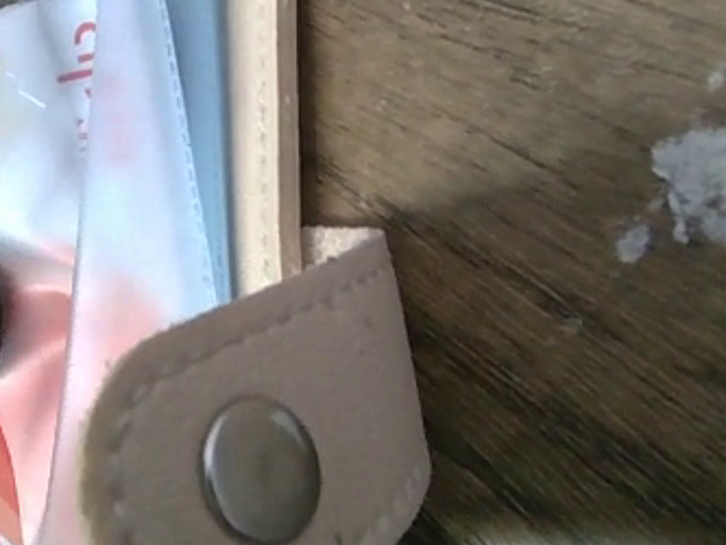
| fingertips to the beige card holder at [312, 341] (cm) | 3.6 |
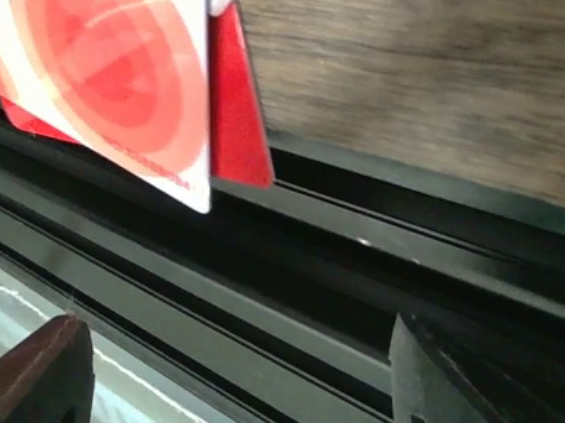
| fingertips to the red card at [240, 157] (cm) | 3.3 |
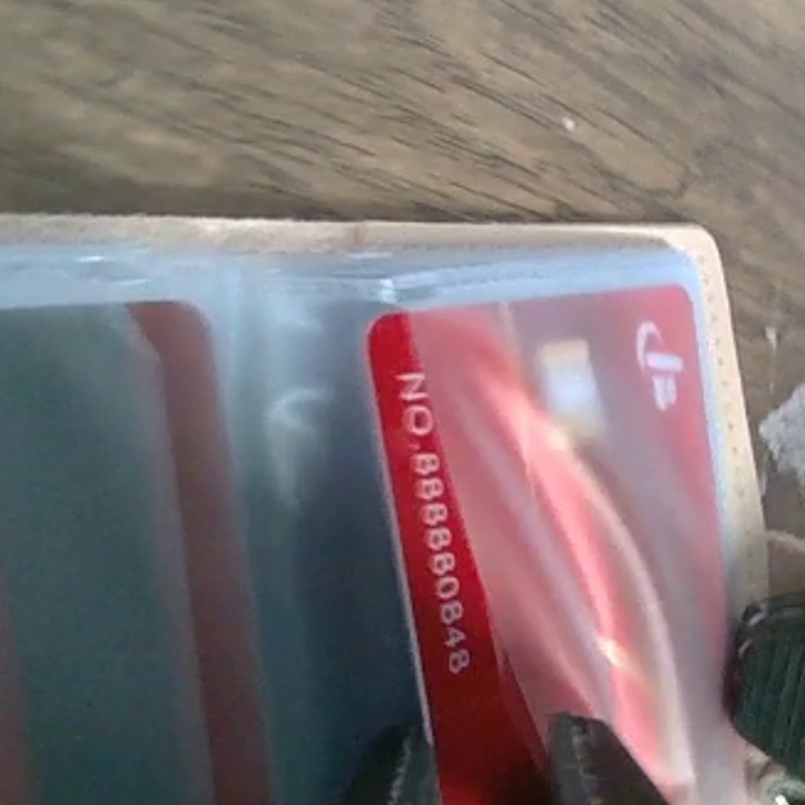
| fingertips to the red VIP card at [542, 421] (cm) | 4.0 |
